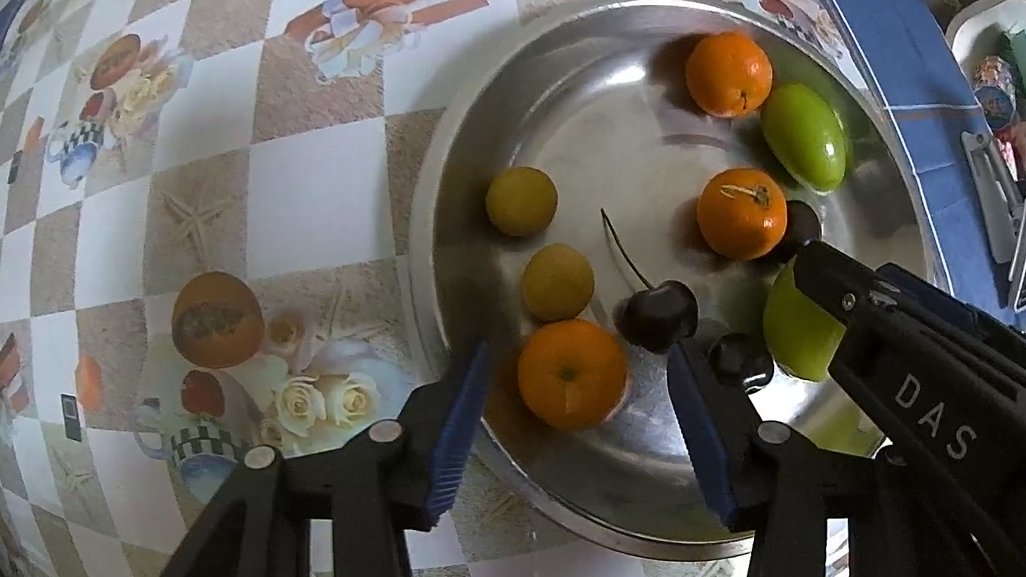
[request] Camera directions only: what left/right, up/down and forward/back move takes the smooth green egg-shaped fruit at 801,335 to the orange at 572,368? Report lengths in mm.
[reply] left 85 mm, then down 3 mm, then back 15 mm
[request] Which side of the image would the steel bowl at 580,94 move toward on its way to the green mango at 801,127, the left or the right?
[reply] right
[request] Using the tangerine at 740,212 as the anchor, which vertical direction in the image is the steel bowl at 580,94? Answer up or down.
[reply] up
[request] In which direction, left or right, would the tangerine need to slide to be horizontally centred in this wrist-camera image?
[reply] left
